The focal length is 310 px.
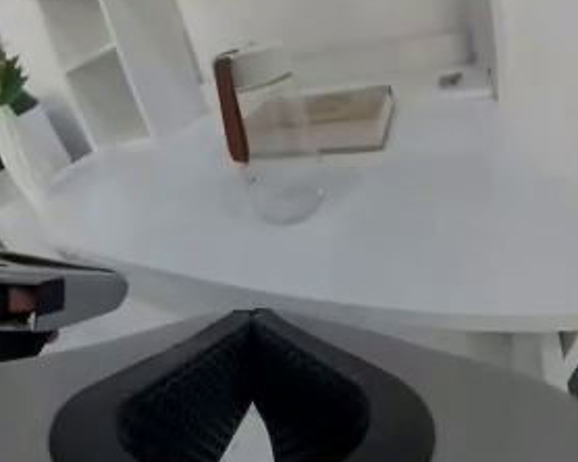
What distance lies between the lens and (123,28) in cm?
53.0

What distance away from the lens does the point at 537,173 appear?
250 mm

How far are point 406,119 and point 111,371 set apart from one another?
1.448 feet

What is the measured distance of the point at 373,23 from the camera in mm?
549

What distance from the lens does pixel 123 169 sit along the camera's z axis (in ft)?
1.847

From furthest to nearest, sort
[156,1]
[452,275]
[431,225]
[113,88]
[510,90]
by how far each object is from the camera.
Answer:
[113,88], [156,1], [510,90], [431,225], [452,275]

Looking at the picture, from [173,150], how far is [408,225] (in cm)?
48.8

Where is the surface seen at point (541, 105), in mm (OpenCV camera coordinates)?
(350, -150, 346)

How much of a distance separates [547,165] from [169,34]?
2.631ft

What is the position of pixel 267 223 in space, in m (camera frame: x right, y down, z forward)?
(-0.021, -0.007, 0.305)

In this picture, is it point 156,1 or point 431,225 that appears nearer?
point 431,225

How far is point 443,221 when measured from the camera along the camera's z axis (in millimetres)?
243

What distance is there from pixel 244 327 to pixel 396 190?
231mm

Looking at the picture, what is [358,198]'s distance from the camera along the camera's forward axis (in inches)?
11.78

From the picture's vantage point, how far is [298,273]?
0.795 ft

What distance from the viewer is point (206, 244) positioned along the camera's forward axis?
30.3 cm

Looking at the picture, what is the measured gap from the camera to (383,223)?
0.261 m

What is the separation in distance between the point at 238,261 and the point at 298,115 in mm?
133

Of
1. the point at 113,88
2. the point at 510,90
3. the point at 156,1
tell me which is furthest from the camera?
the point at 113,88

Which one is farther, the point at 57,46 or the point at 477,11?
the point at 57,46

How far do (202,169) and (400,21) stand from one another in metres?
0.491

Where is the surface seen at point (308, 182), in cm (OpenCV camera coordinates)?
(1.8, -4.3, 27.6)

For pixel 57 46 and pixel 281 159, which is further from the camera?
pixel 57 46
